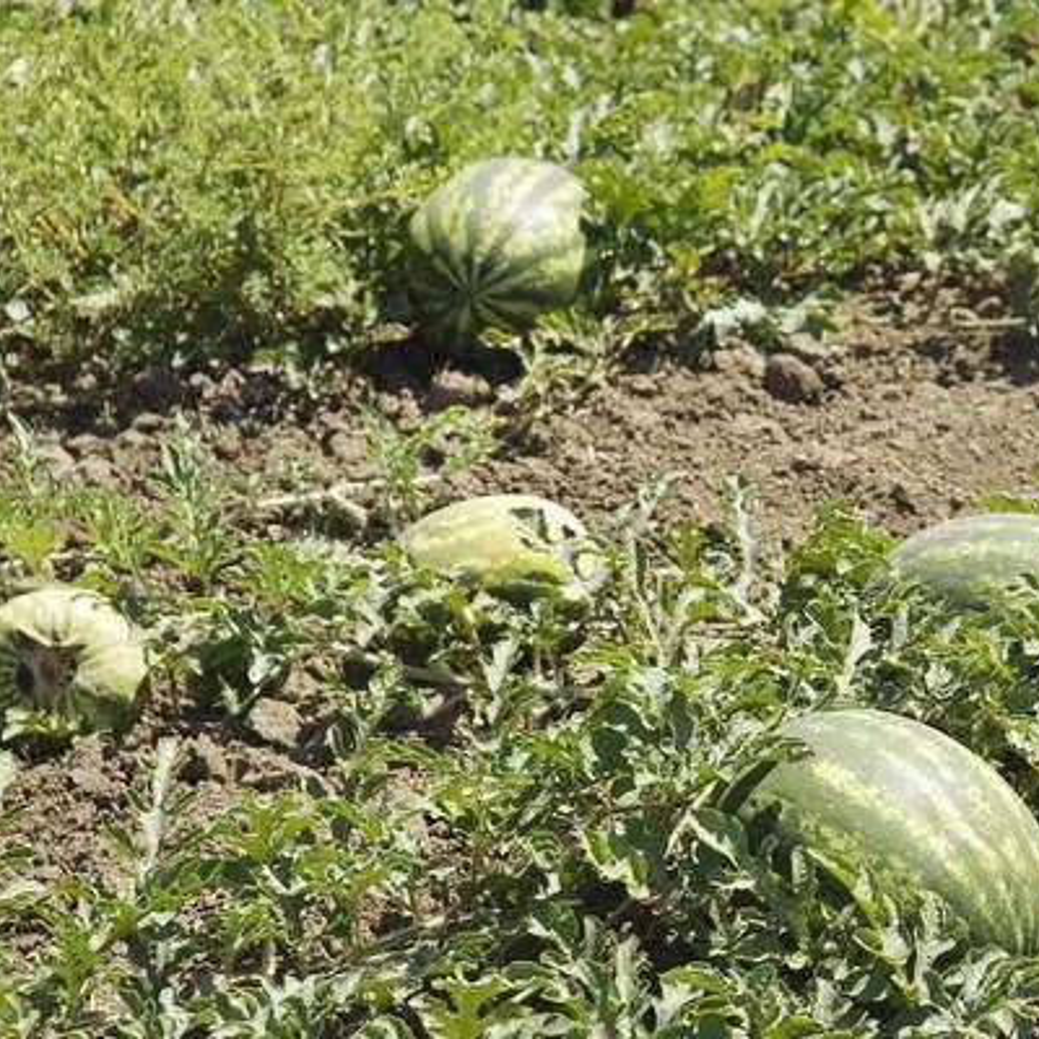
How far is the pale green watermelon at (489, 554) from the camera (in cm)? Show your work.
Endpoints: (398, 537), (606, 565)
True size ≈ 38.6 cm
Size in pixels = √((606 − 398)² + (565 − 537)²) = 210 px
Focal length ≈ 5060 px
Distance from the camera = focal length × true size ÷ size in pixels = 5060 × 38.6 ÷ 210 = 930.1 cm
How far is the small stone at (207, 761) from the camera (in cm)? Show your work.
Endpoints: (182, 773), (232, 773)
True size ≈ 8.7 cm
Size in pixels = 232 − 182 = 50 px
Distance from the camera = focal length × true size ÷ size in pixels = 5060 × 8.7 ÷ 50 = 880.4 cm
